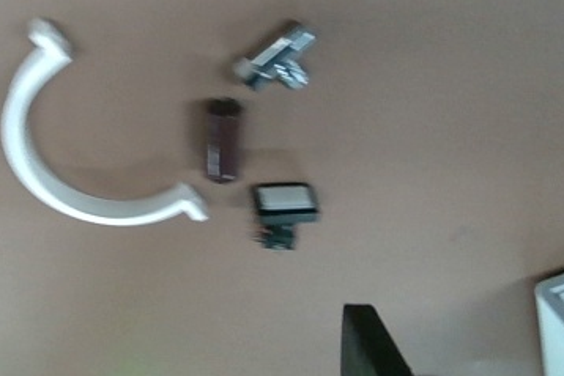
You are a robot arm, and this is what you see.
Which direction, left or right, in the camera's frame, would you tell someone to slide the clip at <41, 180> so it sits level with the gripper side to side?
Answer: right
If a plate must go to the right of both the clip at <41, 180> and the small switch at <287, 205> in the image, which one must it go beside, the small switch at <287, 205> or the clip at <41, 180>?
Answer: the small switch
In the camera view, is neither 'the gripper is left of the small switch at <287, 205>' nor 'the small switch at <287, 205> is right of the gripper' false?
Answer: yes
